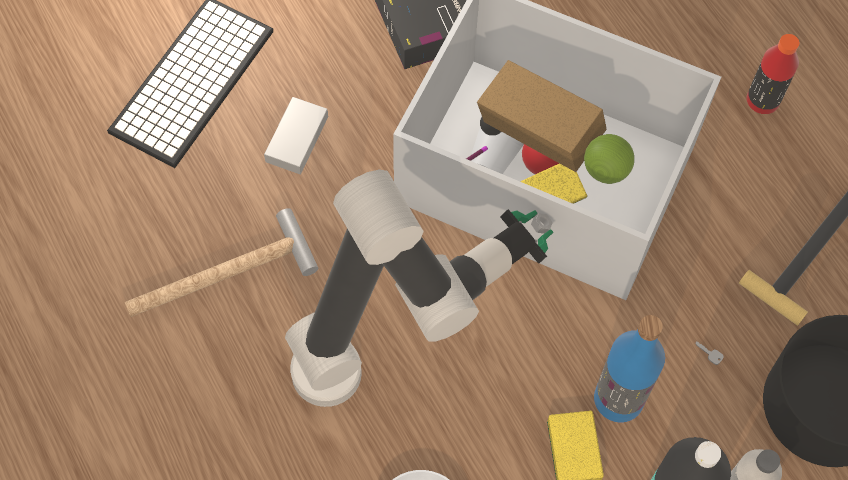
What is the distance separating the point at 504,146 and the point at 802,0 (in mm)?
624

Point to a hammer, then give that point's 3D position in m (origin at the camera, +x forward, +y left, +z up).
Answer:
(234,266), at (2.185, 0.293, -0.041)

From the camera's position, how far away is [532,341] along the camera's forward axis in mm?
2166

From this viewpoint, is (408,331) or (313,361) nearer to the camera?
(313,361)

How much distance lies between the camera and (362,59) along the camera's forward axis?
2373 mm

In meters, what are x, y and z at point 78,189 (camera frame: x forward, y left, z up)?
(2.264, 0.553, 0.081)

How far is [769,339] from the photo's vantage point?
2173mm

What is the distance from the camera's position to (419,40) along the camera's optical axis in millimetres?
2320

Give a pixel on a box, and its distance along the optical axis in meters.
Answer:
[296,135], 2.279 meters

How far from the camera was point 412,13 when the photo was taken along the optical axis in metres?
2.34

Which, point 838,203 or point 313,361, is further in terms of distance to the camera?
point 838,203

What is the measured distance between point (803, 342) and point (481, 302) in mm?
492

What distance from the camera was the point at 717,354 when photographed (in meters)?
2.16

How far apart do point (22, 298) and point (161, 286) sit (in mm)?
214

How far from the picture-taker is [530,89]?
6.976 feet

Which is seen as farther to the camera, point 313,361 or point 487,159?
point 487,159

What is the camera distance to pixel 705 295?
2.20 metres

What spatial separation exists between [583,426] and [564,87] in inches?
22.61

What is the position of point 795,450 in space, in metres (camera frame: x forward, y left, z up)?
(2.083, -0.548, -0.310)
